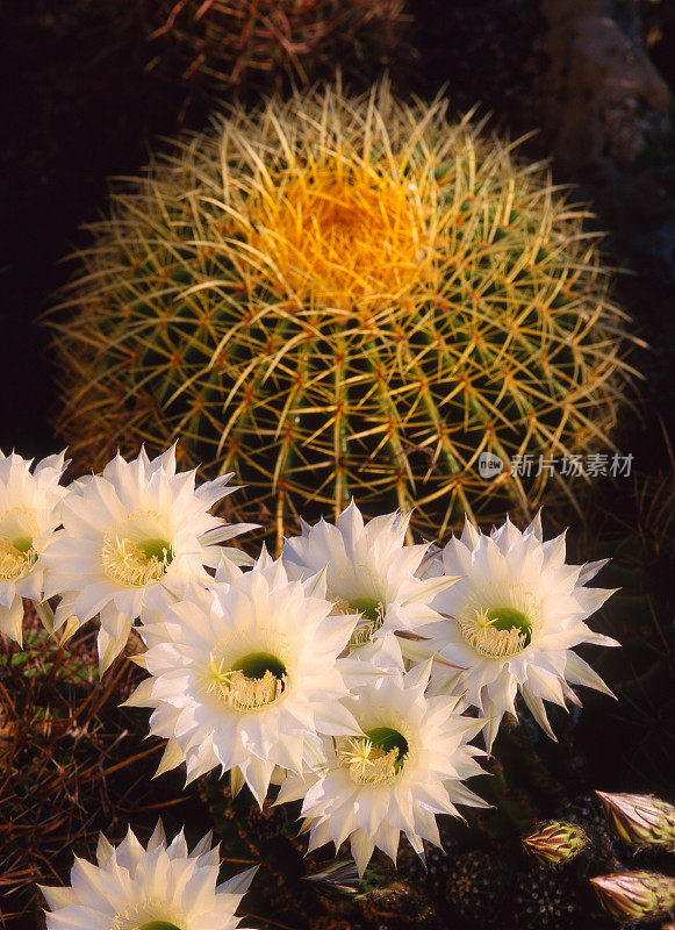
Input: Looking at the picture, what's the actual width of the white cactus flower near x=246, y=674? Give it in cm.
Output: 10.7 cm.
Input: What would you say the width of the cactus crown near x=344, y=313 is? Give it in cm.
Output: 38.3 cm.
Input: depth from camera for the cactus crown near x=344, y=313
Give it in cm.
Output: 84.4 cm.
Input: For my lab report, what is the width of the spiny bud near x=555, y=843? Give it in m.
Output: 0.019 m.
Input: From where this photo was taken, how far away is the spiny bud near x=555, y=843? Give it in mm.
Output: 583 mm.
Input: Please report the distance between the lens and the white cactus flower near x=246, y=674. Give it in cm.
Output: 58.2 cm.
